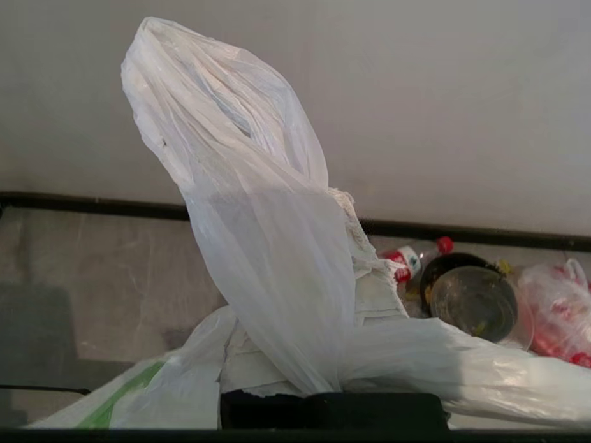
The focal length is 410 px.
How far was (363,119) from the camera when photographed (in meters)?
0.63

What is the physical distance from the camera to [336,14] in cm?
49.7

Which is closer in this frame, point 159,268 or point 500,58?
point 500,58

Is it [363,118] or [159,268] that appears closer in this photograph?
[363,118]

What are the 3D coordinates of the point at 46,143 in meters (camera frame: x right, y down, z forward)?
(-0.443, -0.140, 0.707)

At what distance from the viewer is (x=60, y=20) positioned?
51.1 cm

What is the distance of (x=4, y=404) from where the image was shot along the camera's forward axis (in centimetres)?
65.2

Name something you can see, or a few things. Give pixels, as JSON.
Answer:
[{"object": "trash bag", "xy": [254, 201]}]

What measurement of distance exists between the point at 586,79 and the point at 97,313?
862 mm

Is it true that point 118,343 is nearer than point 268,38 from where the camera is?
No

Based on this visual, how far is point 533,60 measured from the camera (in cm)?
53.9

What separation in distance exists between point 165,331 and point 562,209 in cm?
77.7

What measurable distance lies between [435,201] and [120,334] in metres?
0.64

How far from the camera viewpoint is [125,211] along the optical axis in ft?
2.85

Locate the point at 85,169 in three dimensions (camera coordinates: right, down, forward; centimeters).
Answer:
(-40.3, -10.0, 76.7)

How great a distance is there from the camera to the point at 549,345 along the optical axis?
2.380 ft

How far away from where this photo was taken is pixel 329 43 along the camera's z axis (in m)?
0.53

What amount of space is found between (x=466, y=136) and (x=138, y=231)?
2.139ft
